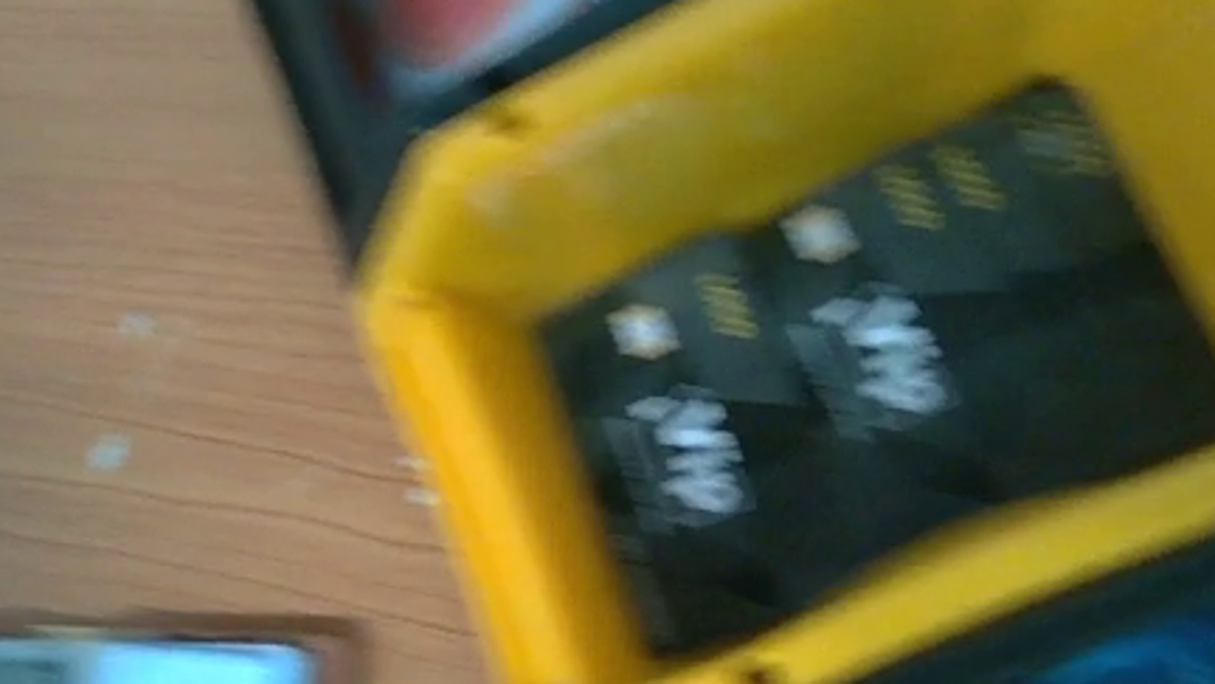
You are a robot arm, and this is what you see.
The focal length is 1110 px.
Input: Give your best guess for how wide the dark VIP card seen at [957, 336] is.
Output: 8.0 centimeters
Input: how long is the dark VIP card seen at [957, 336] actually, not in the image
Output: 13.2 centimeters
